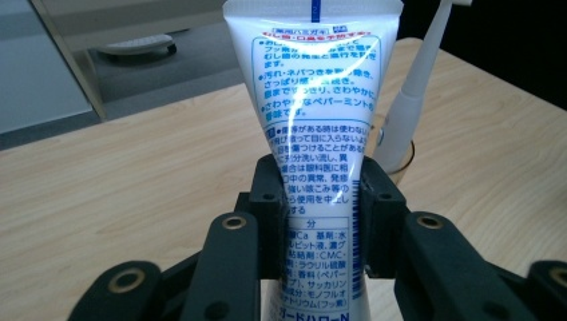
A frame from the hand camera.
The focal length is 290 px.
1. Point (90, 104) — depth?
124.6 centimeters
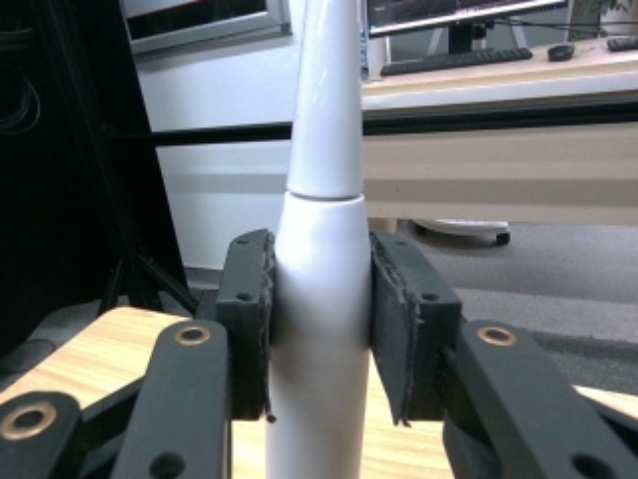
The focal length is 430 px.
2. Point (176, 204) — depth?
166.4 centimeters
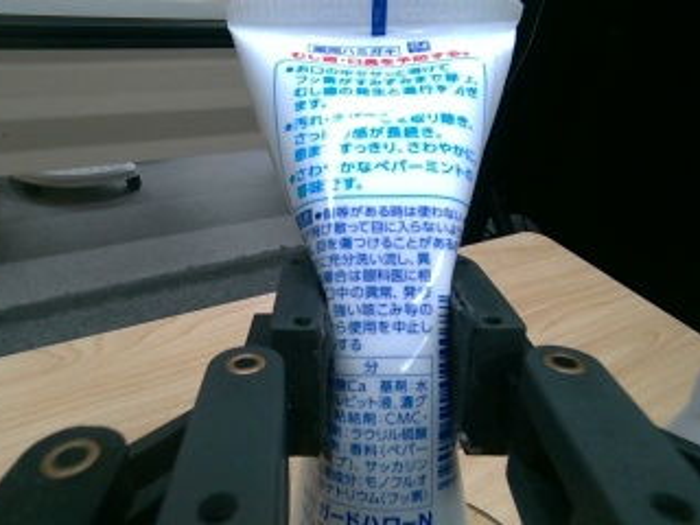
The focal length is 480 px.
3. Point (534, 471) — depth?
7.2 centimeters
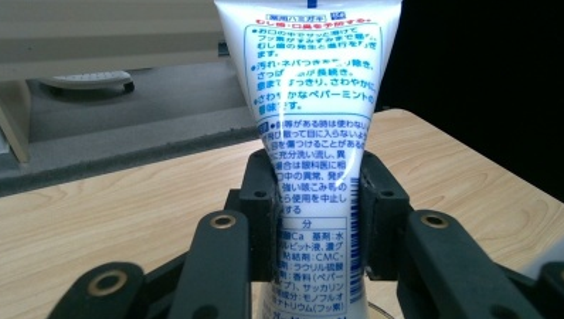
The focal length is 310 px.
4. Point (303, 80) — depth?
8.8 centimeters
